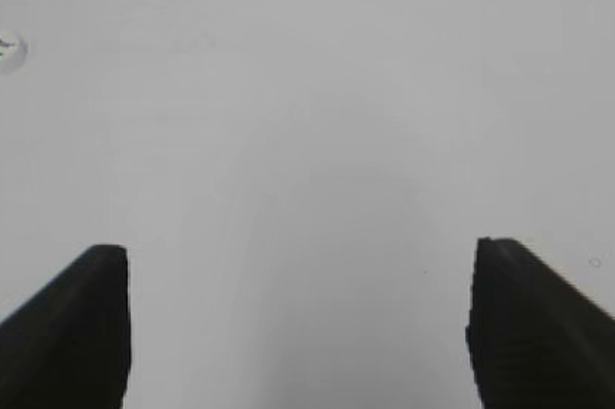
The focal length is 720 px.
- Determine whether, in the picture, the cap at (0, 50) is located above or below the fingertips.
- above
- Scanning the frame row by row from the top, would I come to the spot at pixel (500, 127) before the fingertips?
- yes
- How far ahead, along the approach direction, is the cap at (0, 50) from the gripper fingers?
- 36.0 centimetres
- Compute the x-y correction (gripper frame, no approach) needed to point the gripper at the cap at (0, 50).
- left 19.0 centimetres; down 6.6 centimetres
